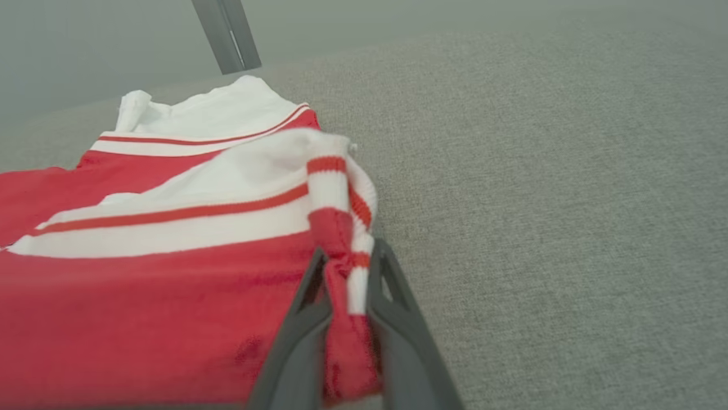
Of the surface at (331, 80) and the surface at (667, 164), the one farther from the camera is the surface at (331, 80).
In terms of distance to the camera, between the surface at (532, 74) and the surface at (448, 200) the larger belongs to the surface at (532, 74).
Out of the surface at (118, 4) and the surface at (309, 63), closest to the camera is the surface at (309, 63).
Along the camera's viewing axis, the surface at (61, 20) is 51.6 cm out.
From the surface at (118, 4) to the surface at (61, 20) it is 8.6 cm.
